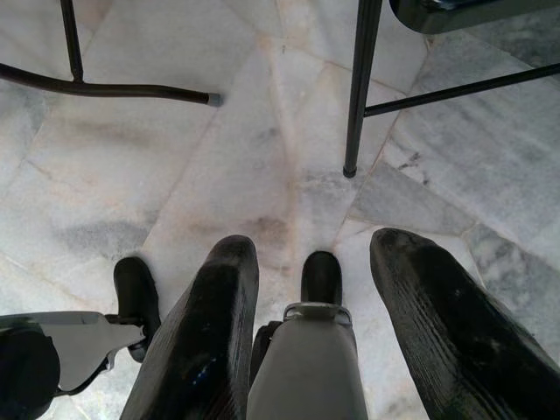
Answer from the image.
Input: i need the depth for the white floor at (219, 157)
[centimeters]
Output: 68.6 cm.
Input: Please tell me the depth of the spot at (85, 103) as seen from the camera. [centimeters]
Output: 72.4 cm.
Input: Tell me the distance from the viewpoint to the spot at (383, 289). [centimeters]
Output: 9.6 cm.
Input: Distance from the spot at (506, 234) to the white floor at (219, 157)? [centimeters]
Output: 54.1 cm.
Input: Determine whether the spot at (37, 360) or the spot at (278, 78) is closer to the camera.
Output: The spot at (37, 360).
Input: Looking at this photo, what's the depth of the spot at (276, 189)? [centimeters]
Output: 67.1 cm.
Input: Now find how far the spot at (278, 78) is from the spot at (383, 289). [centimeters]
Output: 65.4 cm.
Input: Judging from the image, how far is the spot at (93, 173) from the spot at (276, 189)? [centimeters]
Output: 37.1 cm.
